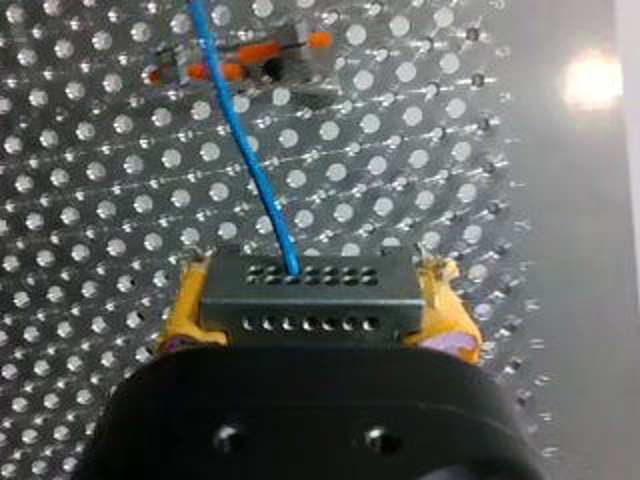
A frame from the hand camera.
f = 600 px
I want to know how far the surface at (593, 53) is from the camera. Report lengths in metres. Around 0.298 m
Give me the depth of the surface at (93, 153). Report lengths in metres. Around 0.312 m
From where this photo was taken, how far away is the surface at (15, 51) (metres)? Around 0.302 m
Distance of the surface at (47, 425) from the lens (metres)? Around 0.344 m
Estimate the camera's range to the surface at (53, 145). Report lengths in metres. Around 0.312 m
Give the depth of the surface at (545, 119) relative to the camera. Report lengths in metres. Around 0.305 m
